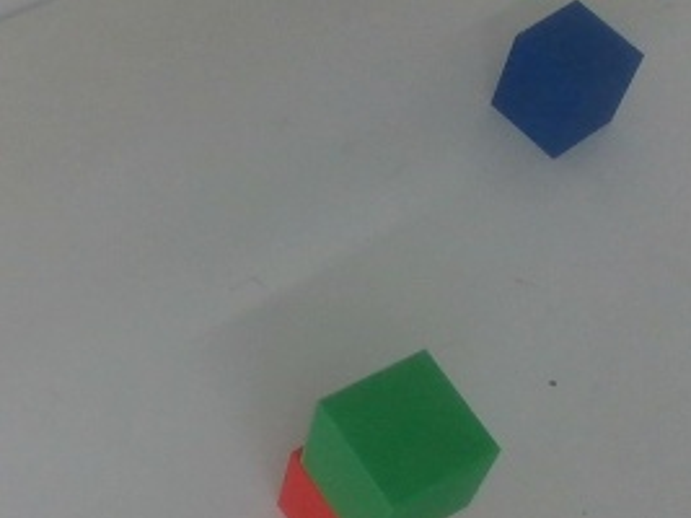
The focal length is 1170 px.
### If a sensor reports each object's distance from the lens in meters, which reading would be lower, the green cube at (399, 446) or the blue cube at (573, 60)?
the green cube

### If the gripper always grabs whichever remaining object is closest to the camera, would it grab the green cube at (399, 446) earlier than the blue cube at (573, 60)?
yes

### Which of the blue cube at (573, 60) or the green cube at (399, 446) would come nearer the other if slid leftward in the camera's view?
the blue cube

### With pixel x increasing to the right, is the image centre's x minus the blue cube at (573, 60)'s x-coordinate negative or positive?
negative

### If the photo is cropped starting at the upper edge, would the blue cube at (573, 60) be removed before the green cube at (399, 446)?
yes

